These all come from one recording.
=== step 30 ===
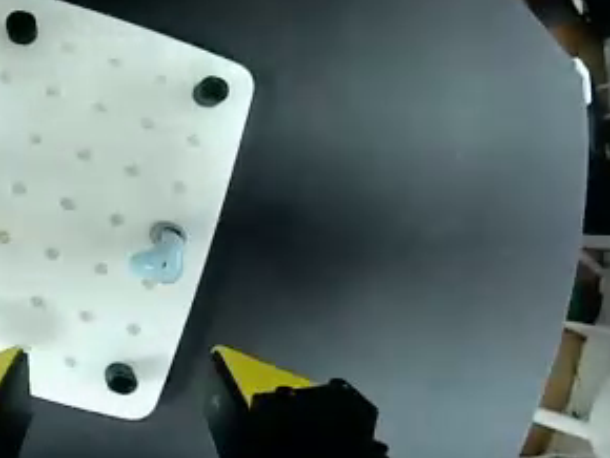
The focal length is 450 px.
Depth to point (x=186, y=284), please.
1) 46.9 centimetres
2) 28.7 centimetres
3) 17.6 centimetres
3
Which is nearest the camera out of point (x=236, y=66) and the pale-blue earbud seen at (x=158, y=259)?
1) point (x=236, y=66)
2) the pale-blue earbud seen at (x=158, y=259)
2
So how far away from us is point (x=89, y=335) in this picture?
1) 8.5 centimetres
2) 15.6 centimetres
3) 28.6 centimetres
2
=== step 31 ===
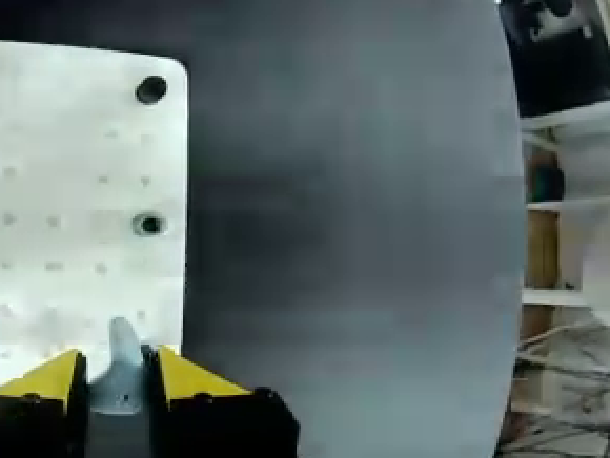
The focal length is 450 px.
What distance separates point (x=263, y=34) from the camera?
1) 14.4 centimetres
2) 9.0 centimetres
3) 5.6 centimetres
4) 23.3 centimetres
4
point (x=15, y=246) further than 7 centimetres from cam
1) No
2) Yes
2
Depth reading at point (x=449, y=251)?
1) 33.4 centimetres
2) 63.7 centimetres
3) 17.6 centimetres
1
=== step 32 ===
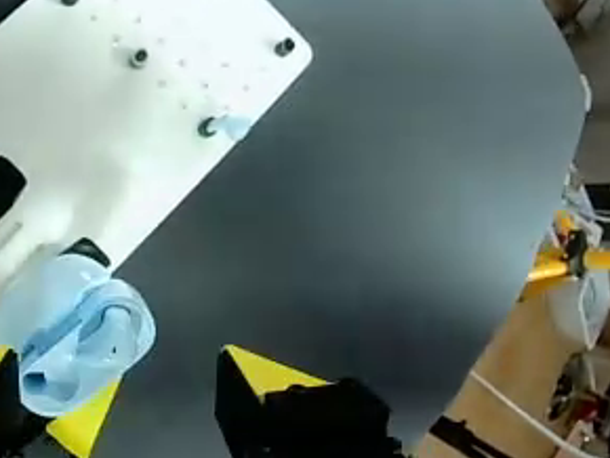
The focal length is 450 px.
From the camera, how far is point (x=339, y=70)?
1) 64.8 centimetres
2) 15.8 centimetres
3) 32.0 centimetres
3
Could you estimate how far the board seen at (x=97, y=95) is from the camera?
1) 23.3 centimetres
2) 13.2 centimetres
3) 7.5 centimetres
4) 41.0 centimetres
1
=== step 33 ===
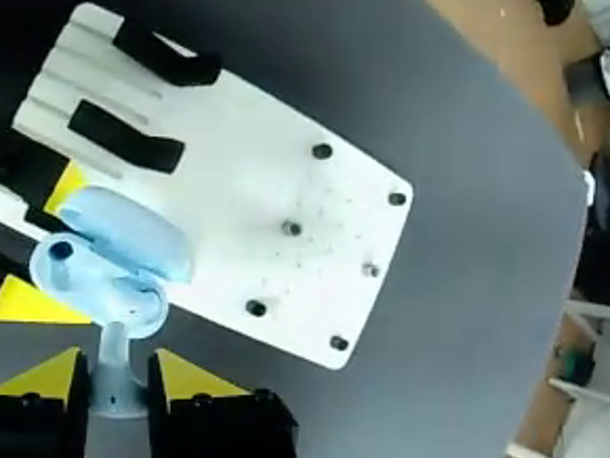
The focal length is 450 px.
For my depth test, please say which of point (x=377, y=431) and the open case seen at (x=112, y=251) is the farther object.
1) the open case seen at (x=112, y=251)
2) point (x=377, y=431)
2
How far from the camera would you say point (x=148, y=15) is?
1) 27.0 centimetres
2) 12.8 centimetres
1
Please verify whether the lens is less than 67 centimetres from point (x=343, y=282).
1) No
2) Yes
2
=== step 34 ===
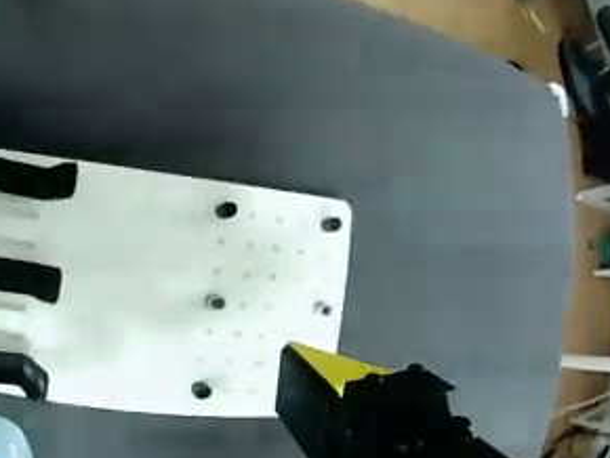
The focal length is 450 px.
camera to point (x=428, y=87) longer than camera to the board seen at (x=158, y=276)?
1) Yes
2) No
1
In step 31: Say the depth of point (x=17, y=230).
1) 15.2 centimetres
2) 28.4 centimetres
1
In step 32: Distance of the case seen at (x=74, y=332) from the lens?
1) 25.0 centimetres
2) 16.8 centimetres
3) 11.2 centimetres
3
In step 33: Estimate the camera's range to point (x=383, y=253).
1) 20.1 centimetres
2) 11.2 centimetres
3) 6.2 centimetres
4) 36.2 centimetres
4
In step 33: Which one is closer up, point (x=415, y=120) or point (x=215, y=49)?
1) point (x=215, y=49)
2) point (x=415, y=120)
1
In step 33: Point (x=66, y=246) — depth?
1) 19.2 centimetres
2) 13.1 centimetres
2
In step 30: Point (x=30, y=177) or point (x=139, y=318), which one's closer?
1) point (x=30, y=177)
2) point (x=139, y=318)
1
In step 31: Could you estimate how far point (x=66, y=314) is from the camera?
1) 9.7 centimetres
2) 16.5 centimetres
2
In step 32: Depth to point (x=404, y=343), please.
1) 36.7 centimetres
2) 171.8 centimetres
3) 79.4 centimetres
1
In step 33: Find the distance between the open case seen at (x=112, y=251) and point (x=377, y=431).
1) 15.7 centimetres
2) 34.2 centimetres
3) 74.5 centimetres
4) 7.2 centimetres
2
